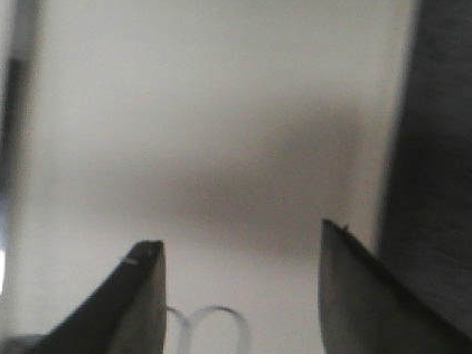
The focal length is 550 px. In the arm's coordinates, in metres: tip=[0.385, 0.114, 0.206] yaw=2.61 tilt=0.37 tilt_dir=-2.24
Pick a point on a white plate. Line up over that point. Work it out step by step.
White plate: at (228, 12)
Where the gripper would land: (234, 217)
Gap right in the image ≈ -0.001 m
Gap up in the image ≈ 0.076 m
Image right, in the arm's axes = (cos(yaw), sin(yaw)) = (cos(2.61), sin(2.61)) = (-0.862, 0.507)
Image up, in the arm's axes = (-sin(yaw), cos(yaw)) = (-0.507, -0.862)
Move = gap right × image right + gap up × image up = -0.001 × (-0.862, 0.507) + 0.076 × (-0.507, -0.862) = (-0.038, -0.066) m
Goal = tip + move = (0.385, 0.114) + (-0.038, -0.066) = (0.347, 0.048) m
Distance to move = √((-0.038)² + (-0.066)²) = 0.076 m
Lined up to begin with (within 0.02 m)? 0.076 ≥ 0.02, so no
